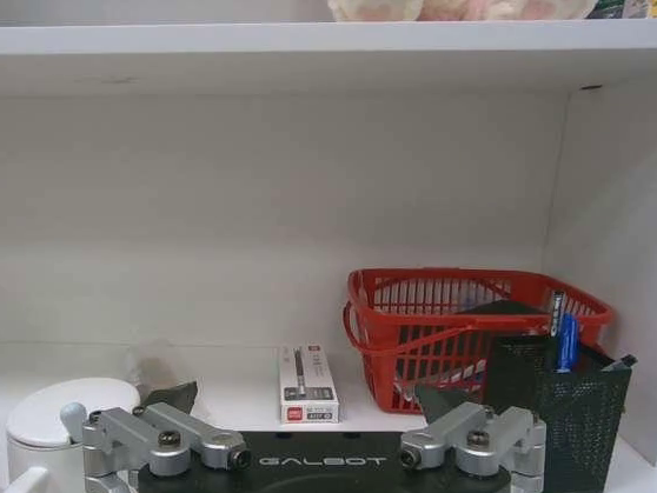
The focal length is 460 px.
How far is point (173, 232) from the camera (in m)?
0.60
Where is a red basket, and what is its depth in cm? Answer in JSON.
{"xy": [424, 330], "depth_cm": 43.9}
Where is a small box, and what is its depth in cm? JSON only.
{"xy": [309, 400], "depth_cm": 46.4}
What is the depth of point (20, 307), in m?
0.64
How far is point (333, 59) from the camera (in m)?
0.34
